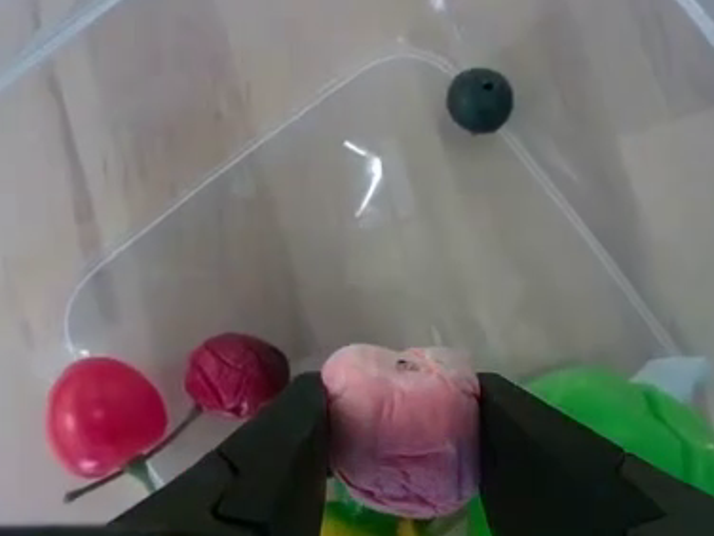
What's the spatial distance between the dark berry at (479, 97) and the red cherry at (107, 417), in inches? 4.3in
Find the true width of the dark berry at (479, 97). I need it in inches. 0.6in or so.
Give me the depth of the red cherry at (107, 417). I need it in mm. 132mm from the camera.
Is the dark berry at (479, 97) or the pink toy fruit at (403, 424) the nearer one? Going with the pink toy fruit.
